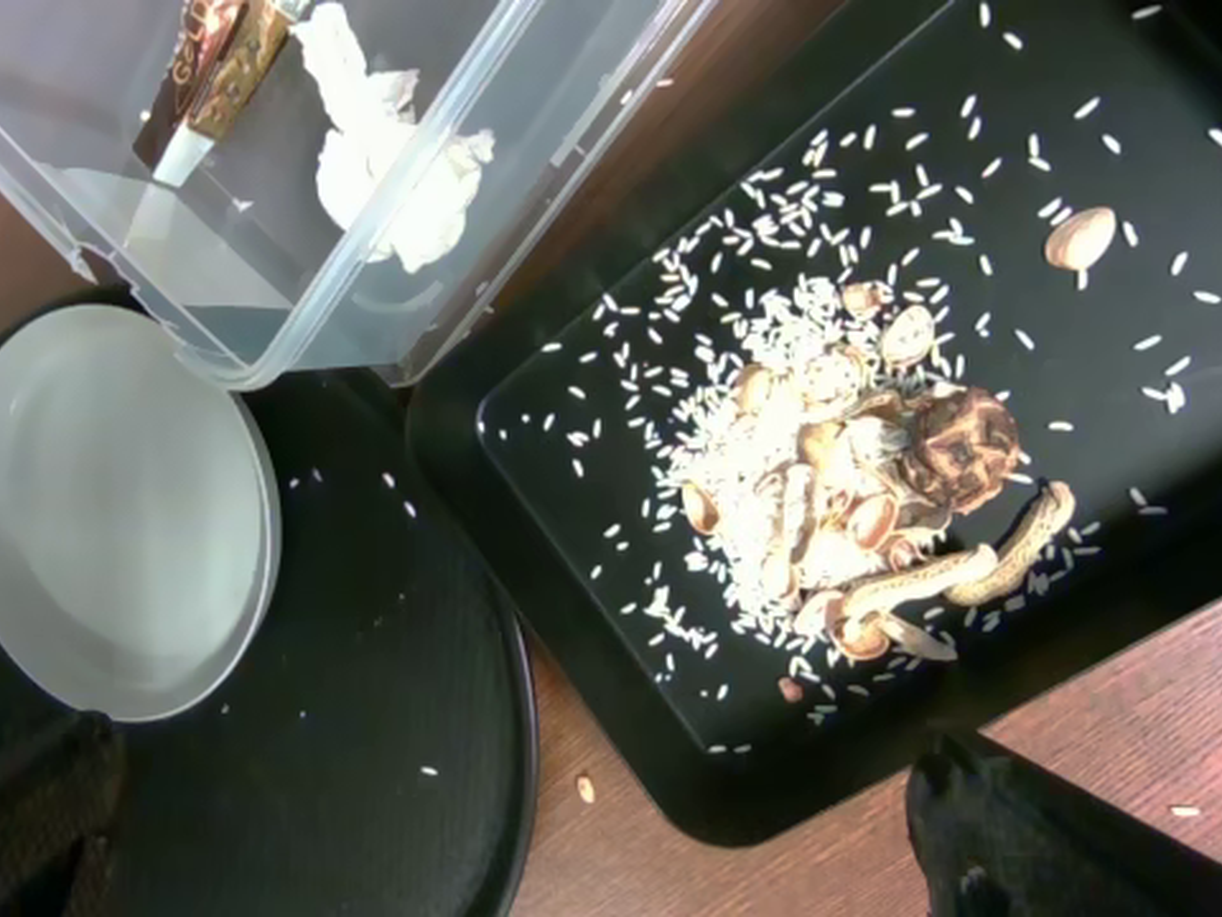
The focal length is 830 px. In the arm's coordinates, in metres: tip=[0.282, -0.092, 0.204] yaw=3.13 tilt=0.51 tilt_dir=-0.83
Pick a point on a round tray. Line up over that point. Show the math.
Round tray: pixel (329, 798)
Where the gripper would land: (724, 521)
Offset right in the picture ≈ -0.164 m
Offset up in the picture ≈ -0.131 m
Picture right, in the arm's axes = (cos(yaw), sin(yaw)) = (cos(3.13), sin(3.13)) = (-1.000, 0.012)
Picture up, in the arm's axes = (-sin(yaw), cos(yaw)) = (-0.012, -1.000)
Move = offset right × picture right + offset up × picture up = -0.164 × (-1.000, 0.012) + (-0.131) × (-0.012, -1.000) = (0.166, 0.129) m
Goal = tip + move = (0.282, -0.092) + (0.166, 0.129) = (0.448, 0.037) m
Length of the move = √(0.166² + 0.129²) = 0.210 m
Lined up before the move (within 0.02 m)? 0.210 ≥ 0.02, so no
